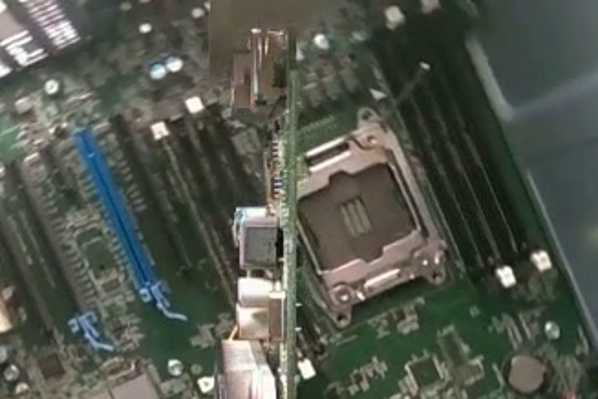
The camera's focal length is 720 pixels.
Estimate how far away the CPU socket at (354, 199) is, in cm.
38.5
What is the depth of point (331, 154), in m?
0.39
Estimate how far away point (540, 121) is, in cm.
34.9
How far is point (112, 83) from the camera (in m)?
0.39
